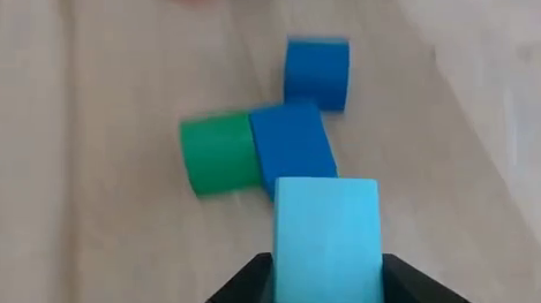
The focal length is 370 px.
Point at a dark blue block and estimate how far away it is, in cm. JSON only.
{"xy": [317, 57], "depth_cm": 17.6}
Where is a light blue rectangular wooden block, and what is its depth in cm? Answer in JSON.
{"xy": [328, 254], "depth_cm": 9.8}
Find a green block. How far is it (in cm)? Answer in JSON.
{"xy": [220, 156], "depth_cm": 15.4}
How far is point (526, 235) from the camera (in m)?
0.156
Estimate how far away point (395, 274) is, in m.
0.088
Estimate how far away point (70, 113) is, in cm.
19.0
